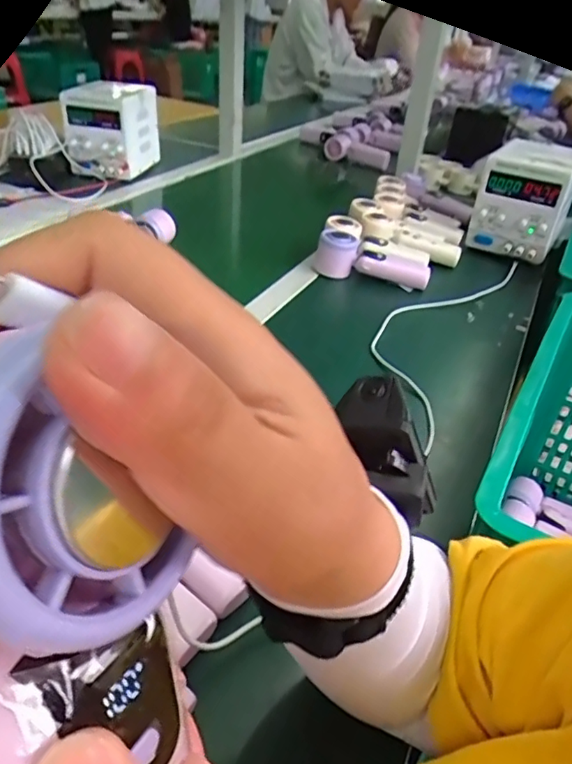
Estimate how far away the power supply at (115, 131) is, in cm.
114.6
